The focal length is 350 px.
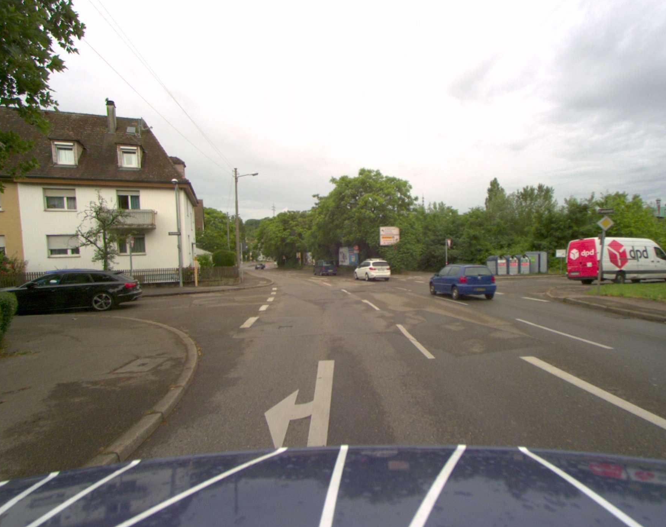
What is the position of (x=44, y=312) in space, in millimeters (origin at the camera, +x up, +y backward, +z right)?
(-1652, -11964, -9597)

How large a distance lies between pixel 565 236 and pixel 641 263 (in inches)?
567

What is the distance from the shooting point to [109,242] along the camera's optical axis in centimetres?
2018

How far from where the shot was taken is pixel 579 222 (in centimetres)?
3356

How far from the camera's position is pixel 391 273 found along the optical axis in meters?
25.3

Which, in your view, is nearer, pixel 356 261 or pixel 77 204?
pixel 77 204

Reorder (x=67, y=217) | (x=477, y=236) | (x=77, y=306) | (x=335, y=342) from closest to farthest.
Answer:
(x=335, y=342), (x=77, y=306), (x=67, y=217), (x=477, y=236)

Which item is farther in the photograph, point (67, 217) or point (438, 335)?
point (67, 217)

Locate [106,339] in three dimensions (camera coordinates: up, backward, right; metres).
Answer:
(-1.66, -7.75, -4.91)

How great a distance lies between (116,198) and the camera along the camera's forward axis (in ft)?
75.6

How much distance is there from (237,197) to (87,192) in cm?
1151

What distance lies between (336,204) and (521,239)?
20.7 meters

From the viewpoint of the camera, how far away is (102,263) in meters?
22.9

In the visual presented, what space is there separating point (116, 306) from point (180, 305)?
2229 millimetres

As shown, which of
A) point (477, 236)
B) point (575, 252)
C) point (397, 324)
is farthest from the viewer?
point (477, 236)

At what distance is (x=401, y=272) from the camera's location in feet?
110

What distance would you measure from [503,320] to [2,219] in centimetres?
2721

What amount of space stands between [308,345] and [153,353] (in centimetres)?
290

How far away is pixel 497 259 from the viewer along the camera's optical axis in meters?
28.3

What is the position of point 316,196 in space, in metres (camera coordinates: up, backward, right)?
(9.85, -51.70, -2.20)

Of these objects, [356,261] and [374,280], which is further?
[356,261]

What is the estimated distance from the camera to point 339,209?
37.4m

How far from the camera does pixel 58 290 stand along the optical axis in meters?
12.2
